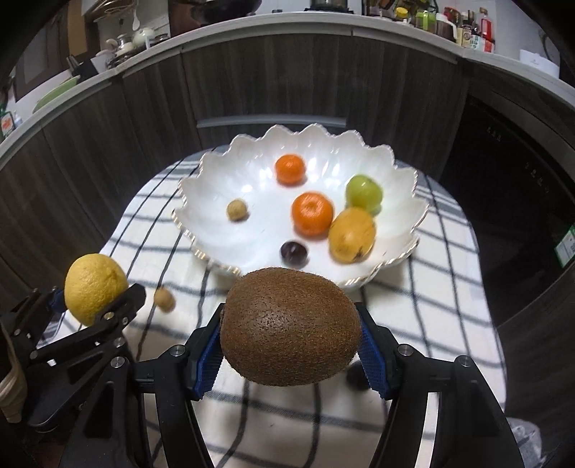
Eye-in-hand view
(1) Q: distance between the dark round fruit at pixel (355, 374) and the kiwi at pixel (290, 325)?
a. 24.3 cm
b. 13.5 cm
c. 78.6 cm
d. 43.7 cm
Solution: b
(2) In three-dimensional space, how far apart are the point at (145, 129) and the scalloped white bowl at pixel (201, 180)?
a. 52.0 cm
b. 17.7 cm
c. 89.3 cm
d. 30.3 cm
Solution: c
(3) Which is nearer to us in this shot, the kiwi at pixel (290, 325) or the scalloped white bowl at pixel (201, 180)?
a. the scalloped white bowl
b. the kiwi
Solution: b
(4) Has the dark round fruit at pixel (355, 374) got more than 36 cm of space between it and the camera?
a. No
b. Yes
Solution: a
